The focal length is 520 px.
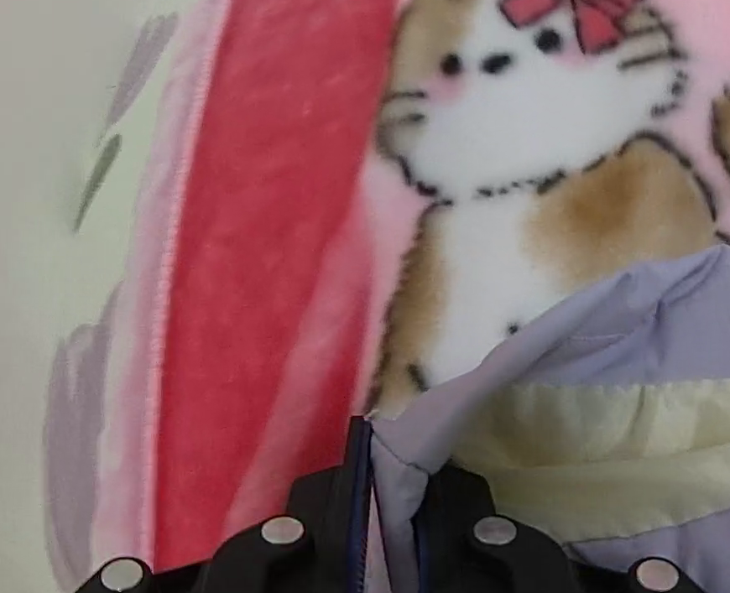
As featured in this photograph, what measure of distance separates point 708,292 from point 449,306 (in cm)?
8.7

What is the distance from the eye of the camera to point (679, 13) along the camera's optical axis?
6.10 inches

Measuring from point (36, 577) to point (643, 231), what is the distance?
0.553m

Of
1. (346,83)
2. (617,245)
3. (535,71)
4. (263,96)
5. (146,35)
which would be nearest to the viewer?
(617,245)

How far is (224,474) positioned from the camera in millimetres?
207

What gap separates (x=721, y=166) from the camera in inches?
5.38

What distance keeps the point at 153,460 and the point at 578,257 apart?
0.688 ft

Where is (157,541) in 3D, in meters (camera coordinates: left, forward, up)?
(0.103, 0.218, -0.118)

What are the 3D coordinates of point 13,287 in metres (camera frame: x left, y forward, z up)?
(0.334, 0.410, 0.011)

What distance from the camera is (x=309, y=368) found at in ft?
0.619

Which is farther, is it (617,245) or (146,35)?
(146,35)

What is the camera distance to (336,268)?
19.3cm

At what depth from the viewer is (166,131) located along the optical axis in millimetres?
286

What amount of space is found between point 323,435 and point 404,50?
0.161 metres

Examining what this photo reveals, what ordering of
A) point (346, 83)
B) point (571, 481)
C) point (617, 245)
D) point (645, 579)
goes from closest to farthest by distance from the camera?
point (645, 579), point (571, 481), point (617, 245), point (346, 83)

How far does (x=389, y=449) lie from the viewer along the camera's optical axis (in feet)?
0.329

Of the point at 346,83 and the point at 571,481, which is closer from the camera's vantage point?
the point at 571,481

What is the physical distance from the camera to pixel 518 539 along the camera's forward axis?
72 mm

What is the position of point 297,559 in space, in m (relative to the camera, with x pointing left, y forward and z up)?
(0.011, 0.073, -0.041)

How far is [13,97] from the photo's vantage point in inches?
15.97

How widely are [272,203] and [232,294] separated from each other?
0.045m

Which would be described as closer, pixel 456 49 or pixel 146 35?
pixel 456 49

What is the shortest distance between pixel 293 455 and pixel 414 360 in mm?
57
